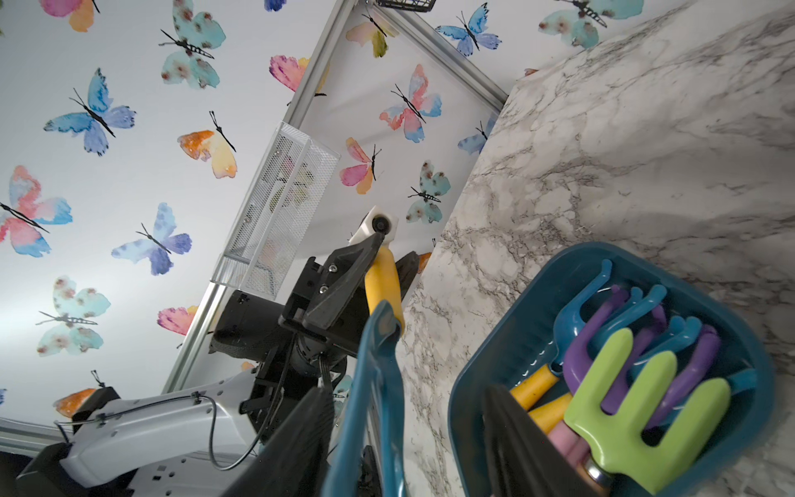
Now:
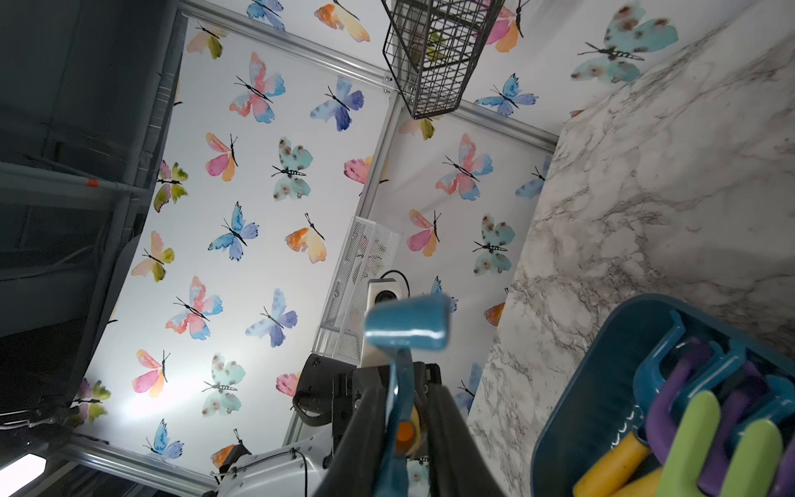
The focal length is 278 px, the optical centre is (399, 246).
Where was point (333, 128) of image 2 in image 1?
[259, 4]
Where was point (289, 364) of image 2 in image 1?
[178, 296]
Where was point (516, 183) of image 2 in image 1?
[460, 134]
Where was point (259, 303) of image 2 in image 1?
[134, 218]
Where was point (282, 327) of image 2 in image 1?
[169, 252]
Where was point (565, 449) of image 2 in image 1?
[482, 381]
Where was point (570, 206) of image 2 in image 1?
[511, 163]
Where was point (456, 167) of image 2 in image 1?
[404, 100]
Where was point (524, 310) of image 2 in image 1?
[452, 258]
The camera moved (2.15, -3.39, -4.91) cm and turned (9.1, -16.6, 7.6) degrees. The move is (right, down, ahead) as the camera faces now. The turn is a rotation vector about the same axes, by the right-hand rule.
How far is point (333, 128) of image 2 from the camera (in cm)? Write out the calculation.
Match in image 1: (259, 4)
Lens distortion: small, but non-square pixels can throw off triangulation
Estimated depth: about 70.8 cm
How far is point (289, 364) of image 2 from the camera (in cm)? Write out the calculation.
Match in image 1: (178, 296)
Lens distortion: small, but non-square pixels can throw off triangulation
Estimated depth: about 73.6 cm
